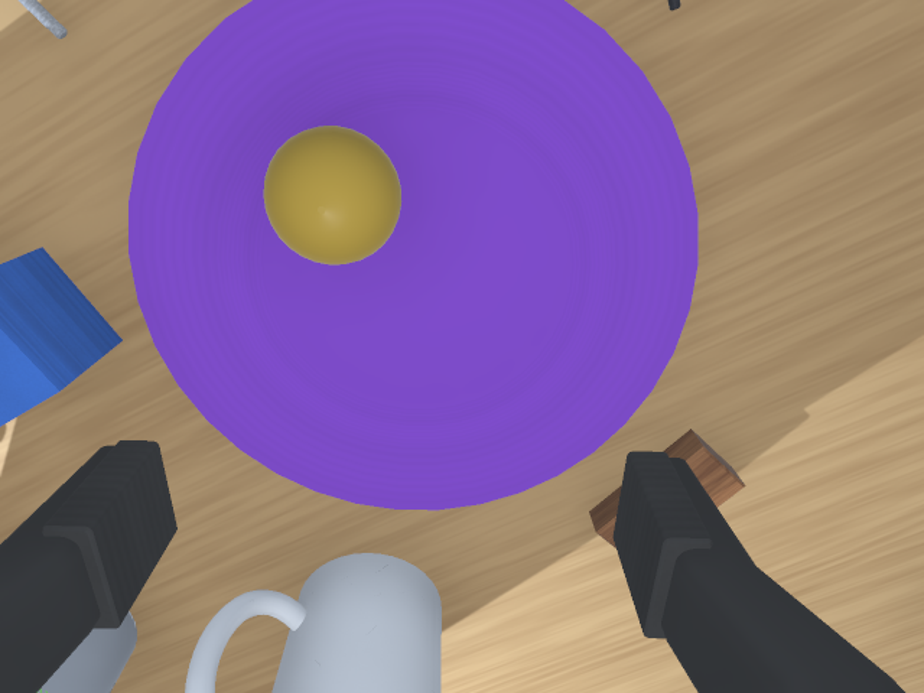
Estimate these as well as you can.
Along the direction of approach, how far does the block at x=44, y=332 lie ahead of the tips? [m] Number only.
0.101
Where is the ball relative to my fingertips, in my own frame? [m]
left: 0.024, up: 0.036, forward: 0.086
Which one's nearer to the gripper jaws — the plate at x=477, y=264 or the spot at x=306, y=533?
plate
